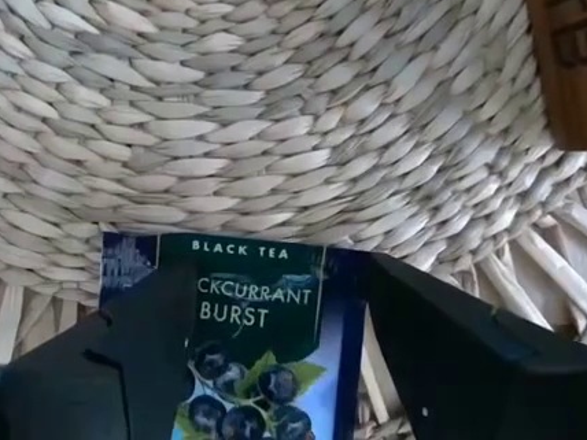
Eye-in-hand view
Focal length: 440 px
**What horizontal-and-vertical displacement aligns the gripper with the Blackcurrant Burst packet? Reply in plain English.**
Move the gripper 0.4 cm left and 1.1 cm down.

